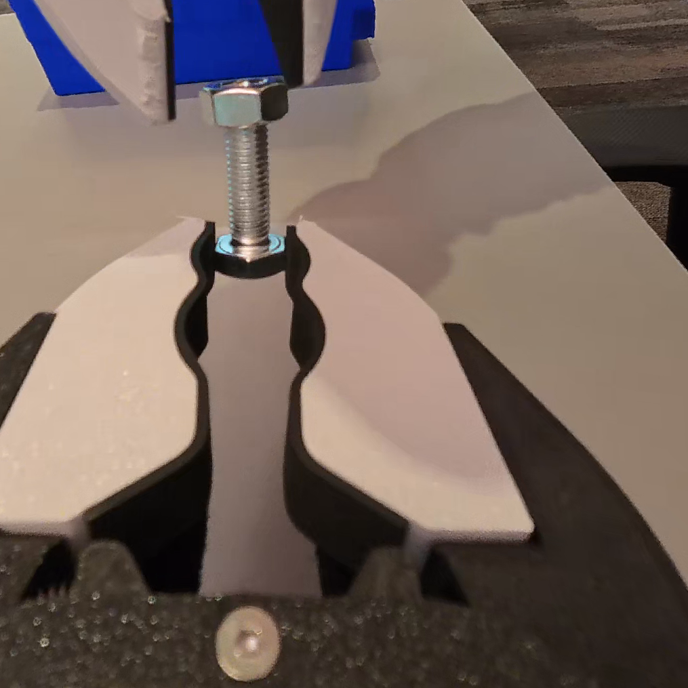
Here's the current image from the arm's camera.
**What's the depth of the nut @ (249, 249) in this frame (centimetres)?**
about 12.2 centimetres

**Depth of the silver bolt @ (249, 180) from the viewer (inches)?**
about 4.4 inches

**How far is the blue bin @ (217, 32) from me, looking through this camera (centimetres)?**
about 40.2 centimetres

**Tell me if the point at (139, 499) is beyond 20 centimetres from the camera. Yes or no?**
no

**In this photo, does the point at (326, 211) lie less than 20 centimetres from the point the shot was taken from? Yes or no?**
no

